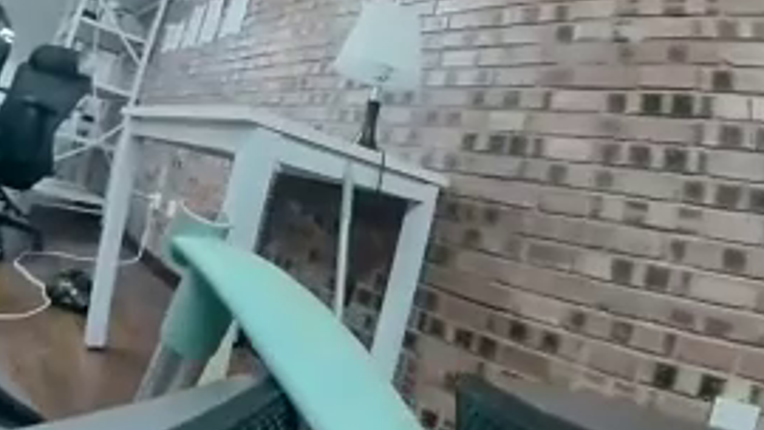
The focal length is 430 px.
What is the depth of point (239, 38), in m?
2.068
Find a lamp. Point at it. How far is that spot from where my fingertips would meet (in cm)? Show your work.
Where the fingertips would meet: pixel (348, 374), depth ≈ 10.7 cm
Lamp: pixel (380, 55), depth ≈ 94.2 cm
Ahead = object depth - fingertip depth = 94.2 - 10.7 = 83.5 cm
Right of the fingertips ≈ 2.0 cm
Down from the fingertips ≈ -32.0 cm
Distance = √(ahead² + right² + down²) = √(83.5² + 2.0² + (-32.0)²) = 89.4 cm
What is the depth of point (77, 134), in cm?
304.6
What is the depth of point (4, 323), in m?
1.054
